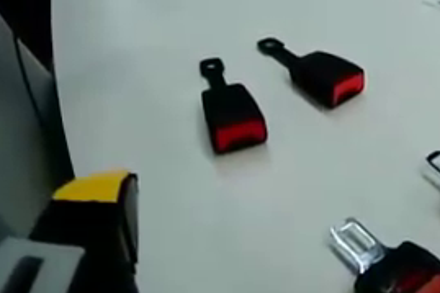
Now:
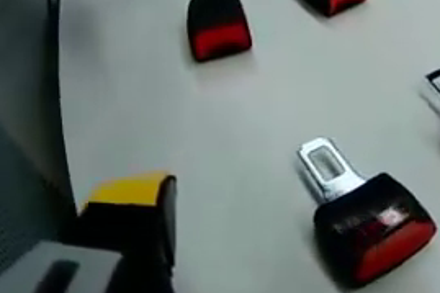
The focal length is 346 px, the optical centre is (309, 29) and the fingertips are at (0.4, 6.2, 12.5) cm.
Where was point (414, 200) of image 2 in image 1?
[435, 258]
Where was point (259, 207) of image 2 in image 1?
[301, 280]
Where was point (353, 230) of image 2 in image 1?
[392, 287]
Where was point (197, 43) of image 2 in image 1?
[217, 137]
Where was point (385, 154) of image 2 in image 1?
[400, 226]
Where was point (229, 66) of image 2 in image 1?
[247, 157]
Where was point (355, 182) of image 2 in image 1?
[383, 251]
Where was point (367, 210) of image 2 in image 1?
[399, 271]
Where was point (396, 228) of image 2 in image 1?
[425, 281]
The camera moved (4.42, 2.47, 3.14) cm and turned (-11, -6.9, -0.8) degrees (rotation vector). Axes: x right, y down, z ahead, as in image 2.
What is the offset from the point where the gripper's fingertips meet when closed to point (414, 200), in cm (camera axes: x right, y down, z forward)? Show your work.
In image 1: (435, 258)
Lens distortion: too large to triangulate
Depth by eye: about 14.7 cm
Right of the camera: about 5.1 cm
Down from the camera: about 8.3 cm
From the fingertips = (right, down, depth) - fingertips = (5.1, 8.3, 14.7) - (0.4, 6.2, 12.5) = (4.7, 2.1, 2.2) cm
Between the fingers? no
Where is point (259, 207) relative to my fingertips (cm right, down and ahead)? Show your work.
In image 1: (301, 280)
Lens distortion: large, but it mostly cancels out here
Without the rotation = (301, 280) rotated by (11, 6.9, 0.8) degrees = (339, 191)
Disparity in x = 339 - 259 = 80 px
Pixels from centre = 339 - 309 = 30 px
Depth = (focal length * move right - pixels from centre * move ahead) / disparity = (346 * 4.42 - 30 * 3.14) / 80 = (1529.32 - 94.2) / 80 = 1435.12 / 80 = 17.9 cm
Right of the camera: about -2.9 cm
Down from the camera: about 10.2 cm
From the fingertips = (right, down, depth) - fingertips = (-2.9, 10.2, 17.9) - (0.4, 6.2, 12.5) = (-3.3, 4.0, 5.4) cm
Between the fingers? no
